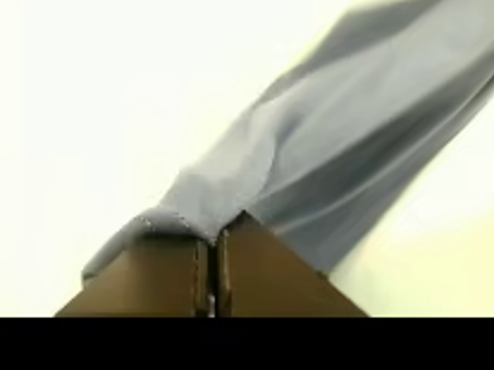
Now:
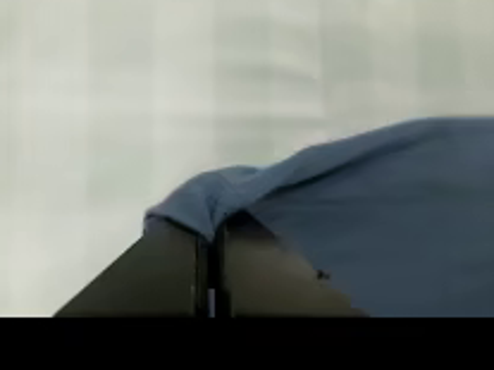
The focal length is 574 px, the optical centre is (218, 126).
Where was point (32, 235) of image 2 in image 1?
out of view
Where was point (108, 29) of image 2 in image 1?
out of view
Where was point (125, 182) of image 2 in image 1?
out of view
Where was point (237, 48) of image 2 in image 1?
out of view
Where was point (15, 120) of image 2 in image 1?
out of view
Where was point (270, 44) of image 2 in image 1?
out of view
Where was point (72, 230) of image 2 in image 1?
out of view
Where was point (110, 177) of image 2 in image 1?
out of view
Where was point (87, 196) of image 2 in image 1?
out of view
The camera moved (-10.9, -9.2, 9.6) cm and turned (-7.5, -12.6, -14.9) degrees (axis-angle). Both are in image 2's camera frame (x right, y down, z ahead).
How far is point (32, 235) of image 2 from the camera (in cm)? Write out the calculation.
Match in image 1: out of view, so can't triangulate
Depth ≈ 30.9 cm
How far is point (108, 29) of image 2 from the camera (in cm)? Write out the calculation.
Match in image 1: out of view, so can't triangulate
Depth ≈ 33.7 cm
